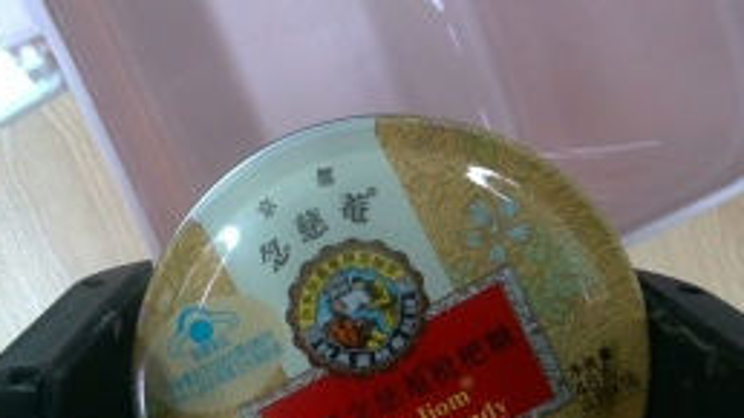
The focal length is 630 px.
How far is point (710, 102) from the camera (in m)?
0.166
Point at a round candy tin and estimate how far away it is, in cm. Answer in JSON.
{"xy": [390, 353], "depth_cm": 7.7}
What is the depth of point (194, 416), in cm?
7.8
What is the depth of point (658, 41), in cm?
17.8
